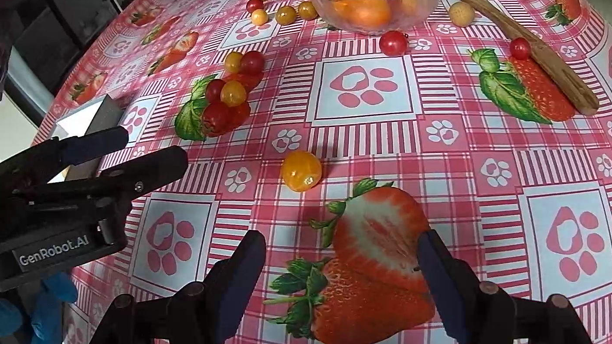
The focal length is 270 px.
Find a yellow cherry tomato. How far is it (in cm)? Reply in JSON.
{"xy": [302, 170], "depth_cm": 13.9}
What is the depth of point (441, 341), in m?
0.097
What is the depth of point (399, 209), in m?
0.134
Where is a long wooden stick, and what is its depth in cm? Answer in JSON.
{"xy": [544, 54], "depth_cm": 16.3}
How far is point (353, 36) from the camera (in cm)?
22.1
